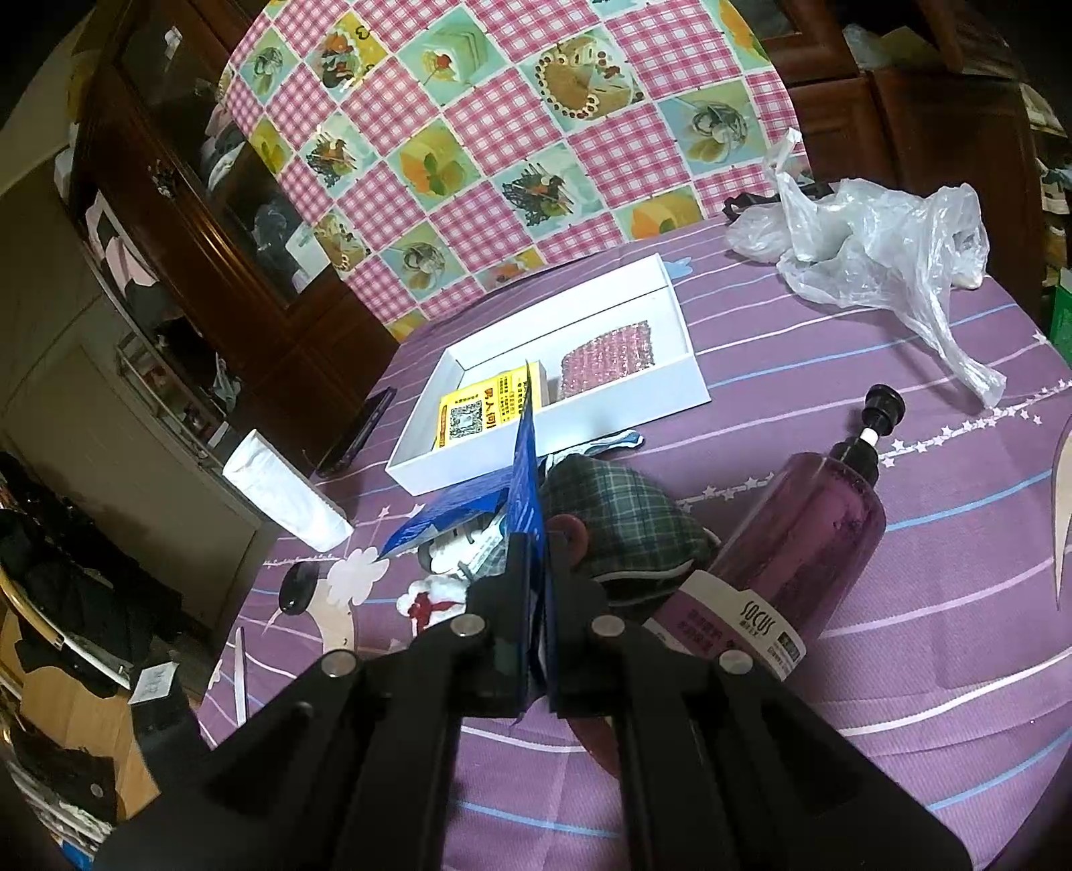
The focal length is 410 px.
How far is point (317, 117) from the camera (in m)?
0.424
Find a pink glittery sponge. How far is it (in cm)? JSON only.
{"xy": [620, 352], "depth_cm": 30.7}
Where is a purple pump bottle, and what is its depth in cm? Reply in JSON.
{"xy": [779, 579], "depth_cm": 10.9}
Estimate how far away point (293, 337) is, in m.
0.853
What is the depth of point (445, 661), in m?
0.069
